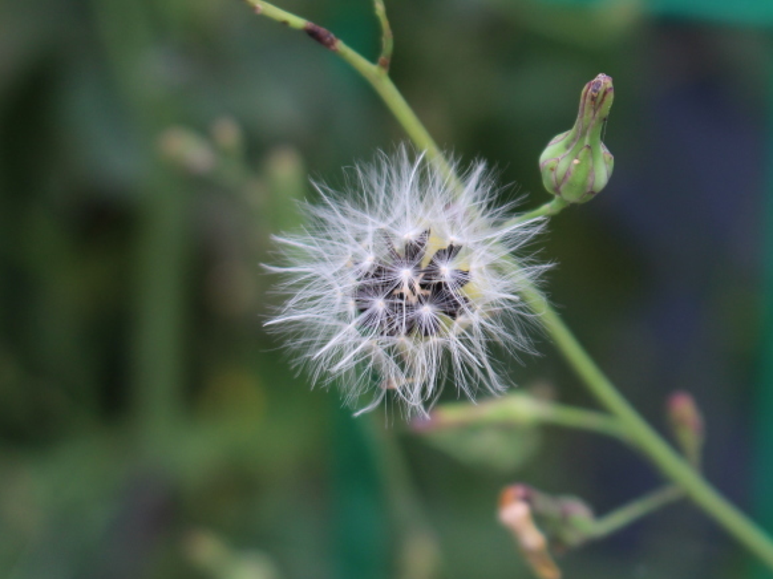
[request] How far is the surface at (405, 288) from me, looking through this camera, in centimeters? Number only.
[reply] 17.0
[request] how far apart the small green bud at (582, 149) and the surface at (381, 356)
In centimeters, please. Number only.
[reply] 2.5
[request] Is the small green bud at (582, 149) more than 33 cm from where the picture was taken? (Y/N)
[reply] N
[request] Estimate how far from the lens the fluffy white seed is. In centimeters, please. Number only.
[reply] 17.0
